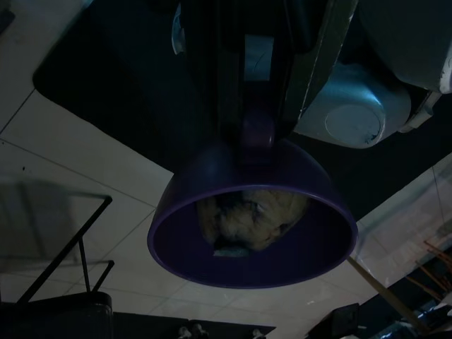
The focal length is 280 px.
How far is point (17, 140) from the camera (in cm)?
74.3
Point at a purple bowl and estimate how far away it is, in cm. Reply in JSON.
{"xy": [319, 243], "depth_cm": 14.7}
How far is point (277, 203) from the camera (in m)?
0.125
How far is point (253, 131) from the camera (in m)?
0.079
